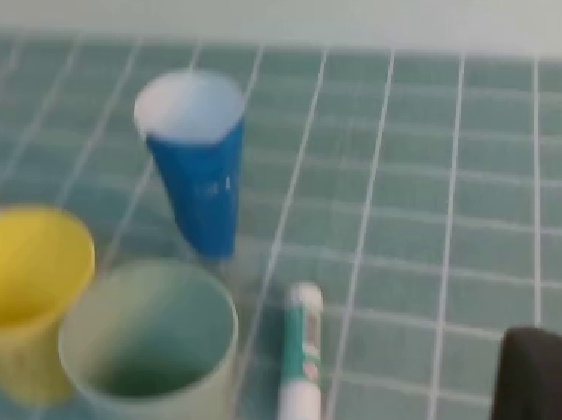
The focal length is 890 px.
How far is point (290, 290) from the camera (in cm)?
48.6
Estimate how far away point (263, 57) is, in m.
0.650
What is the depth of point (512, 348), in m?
0.109
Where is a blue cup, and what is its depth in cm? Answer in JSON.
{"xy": [188, 110], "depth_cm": 44.3}
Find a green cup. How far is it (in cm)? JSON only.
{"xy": [149, 336], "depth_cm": 42.9}
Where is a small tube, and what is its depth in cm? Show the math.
Pixel: (301, 395)
Endpoints: (283, 362), (320, 363)
Size in pixels = √((320 − 283)² + (363 − 362)²) = 37 px
True size ≈ 1.8 cm
Distance = focal length × true size ÷ size in pixels = 890 × 1.8 ÷ 37 = 43.3 cm
